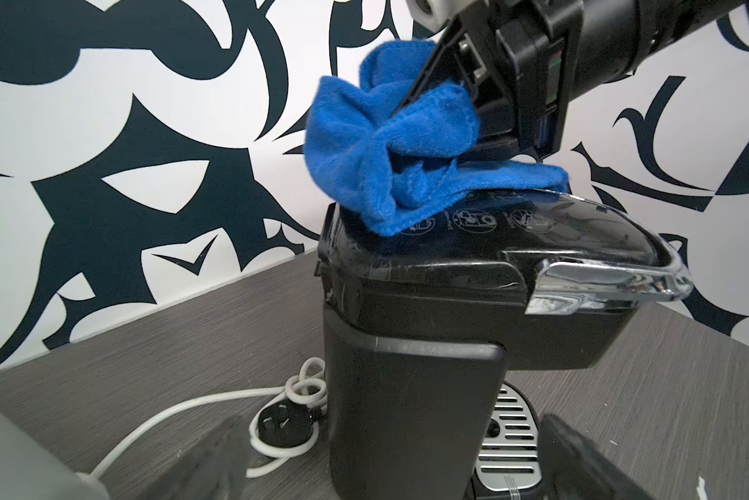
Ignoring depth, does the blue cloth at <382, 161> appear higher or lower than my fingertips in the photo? higher
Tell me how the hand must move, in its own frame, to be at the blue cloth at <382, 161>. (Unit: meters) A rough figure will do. 0.00 to the left; 0.07 up; 0.07 forward
